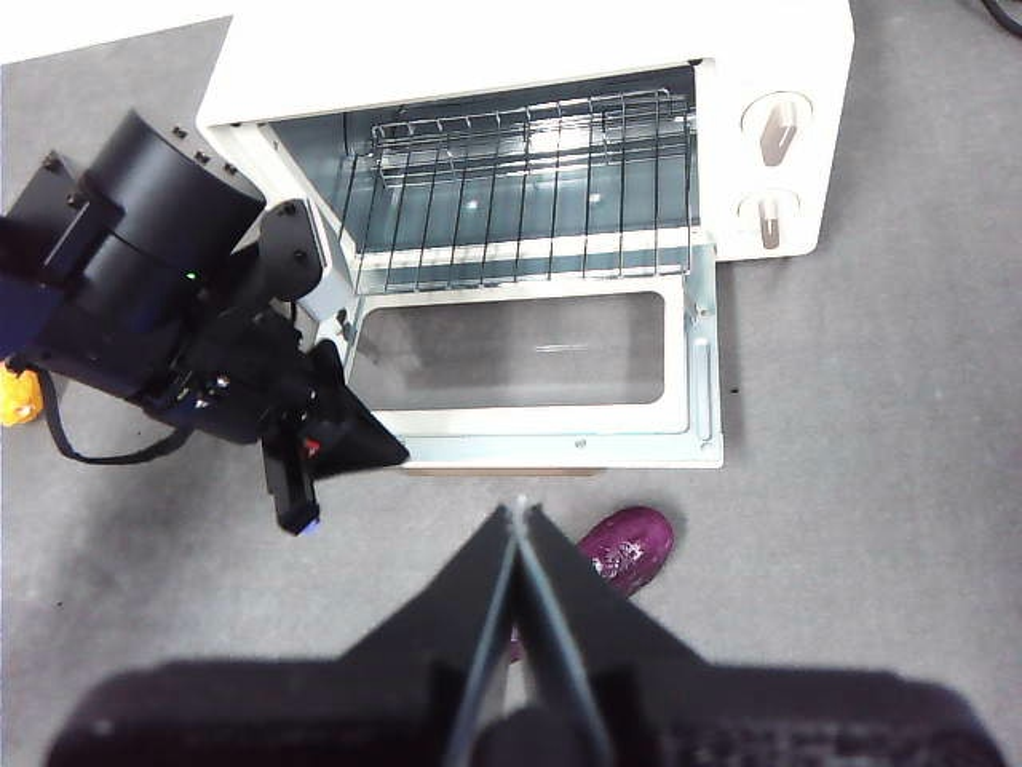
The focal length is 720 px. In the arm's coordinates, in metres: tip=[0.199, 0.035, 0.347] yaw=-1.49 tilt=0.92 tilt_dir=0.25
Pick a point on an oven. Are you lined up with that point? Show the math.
Oven: at (529, 48)
Where the gripper would land if lowered straight down: (644, 733)
Gap right in the picture ≈ -0.024 m
Gap up in the picture ≈ 0.306 m
Picture right, in the arm's axes = (cos(yaw), sin(yaw)) = (cos(-1.49), sin(-1.49)) = (0.081, -0.997)
Picture up, in the arm's axes = (-sin(yaw), cos(yaw)) = (0.997, 0.081)
Move = gap right · picture right + gap up · picture up = -0.024 · (0.081, -0.997) + 0.306 · (0.997, 0.081) = (0.303, 0.049) m
Target = tip + move = (0.199, 0.035) + (0.303, 0.049) = (0.502, 0.084) m
Distance to move = √(0.303² + 0.049²) = 0.307 m
Lined up (within 0.02 m)? 0.307 ≥ 0.02, so no
